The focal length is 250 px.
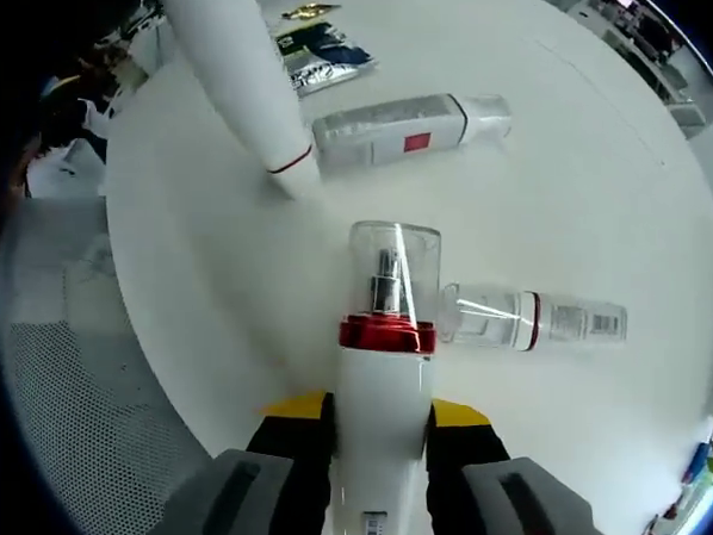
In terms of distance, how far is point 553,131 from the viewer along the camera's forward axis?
139 mm

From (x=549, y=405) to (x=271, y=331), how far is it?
0.178m

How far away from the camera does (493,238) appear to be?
0.423 ft

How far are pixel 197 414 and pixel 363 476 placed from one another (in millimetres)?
126

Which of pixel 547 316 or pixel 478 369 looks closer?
pixel 547 316

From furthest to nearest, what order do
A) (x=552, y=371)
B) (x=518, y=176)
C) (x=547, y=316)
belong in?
(x=518, y=176) > (x=552, y=371) > (x=547, y=316)

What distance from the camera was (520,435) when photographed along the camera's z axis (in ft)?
0.347

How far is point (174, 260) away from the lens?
0.481 feet

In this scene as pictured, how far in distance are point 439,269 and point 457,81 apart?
0.538 feet

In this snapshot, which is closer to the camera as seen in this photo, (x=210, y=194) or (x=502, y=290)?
(x=502, y=290)

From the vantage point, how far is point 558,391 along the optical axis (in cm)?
10.8

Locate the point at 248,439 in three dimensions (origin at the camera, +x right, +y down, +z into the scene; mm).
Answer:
(-71, 106, 121)

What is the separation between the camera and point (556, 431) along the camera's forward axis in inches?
4.00

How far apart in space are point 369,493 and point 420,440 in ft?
0.113

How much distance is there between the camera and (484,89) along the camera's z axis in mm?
150

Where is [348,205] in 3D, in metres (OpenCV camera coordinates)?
(-0.005, -0.035, 0.140)

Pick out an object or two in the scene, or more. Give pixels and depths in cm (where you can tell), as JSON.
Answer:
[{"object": "worktop", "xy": [602, 188]}, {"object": "red-collared pump bottle", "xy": [379, 379], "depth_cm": 8.1}, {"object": "clear-capped bottle", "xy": [400, 129]}, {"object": "small spray bottle", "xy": [532, 319], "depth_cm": 9.0}]

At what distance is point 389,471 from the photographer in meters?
0.073
